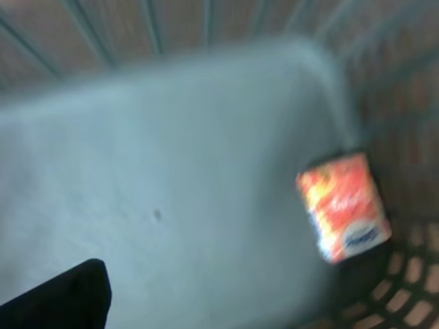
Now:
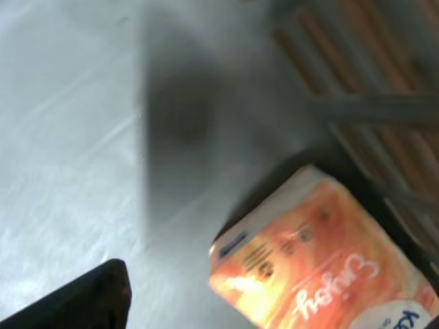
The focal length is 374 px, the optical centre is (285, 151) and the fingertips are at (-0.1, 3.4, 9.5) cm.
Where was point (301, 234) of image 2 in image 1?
[346, 170]
